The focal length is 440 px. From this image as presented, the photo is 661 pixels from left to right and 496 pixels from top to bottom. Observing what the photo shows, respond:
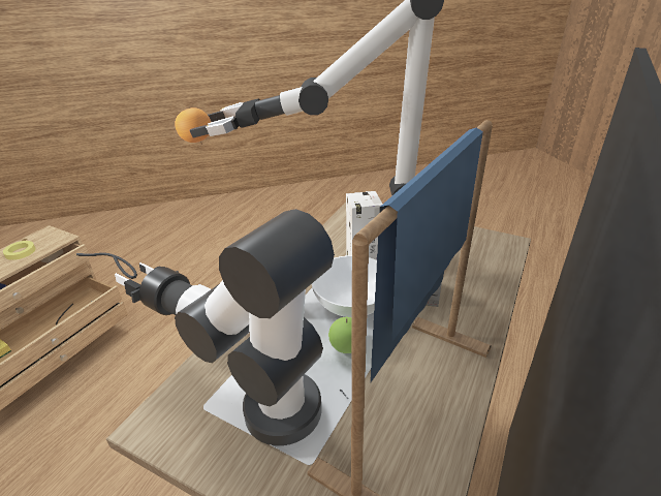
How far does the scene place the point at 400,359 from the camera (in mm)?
884

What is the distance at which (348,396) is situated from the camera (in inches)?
31.94

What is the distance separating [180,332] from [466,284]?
26.34 inches

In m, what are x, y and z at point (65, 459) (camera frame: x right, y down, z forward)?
(-0.970, 0.774, 1.618)

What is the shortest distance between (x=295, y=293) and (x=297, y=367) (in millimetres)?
171

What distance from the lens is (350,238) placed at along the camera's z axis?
1.067 metres

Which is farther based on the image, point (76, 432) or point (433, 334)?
point (76, 432)

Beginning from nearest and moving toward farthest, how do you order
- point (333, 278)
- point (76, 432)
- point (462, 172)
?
1. point (462, 172)
2. point (333, 278)
3. point (76, 432)

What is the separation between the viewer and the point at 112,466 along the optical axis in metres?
1.591

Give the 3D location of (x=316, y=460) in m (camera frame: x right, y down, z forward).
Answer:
(-0.022, 0.335, 0.698)

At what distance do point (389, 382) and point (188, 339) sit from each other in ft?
1.238

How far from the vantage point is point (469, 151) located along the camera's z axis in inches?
23.57

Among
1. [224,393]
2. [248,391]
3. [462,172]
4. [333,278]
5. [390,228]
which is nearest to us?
[390,228]

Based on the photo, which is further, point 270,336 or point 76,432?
point 76,432

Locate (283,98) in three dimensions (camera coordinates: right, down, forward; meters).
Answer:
(-0.102, -0.325, 0.962)

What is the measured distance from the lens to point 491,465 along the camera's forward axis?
1.560m

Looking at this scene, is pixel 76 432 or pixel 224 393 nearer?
pixel 224 393

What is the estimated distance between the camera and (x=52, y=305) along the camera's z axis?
199.3cm

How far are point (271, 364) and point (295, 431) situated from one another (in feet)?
0.502

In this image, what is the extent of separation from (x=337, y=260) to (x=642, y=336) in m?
0.728

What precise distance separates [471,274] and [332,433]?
0.561m

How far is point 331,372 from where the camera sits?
858mm

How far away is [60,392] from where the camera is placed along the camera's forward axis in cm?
187.2
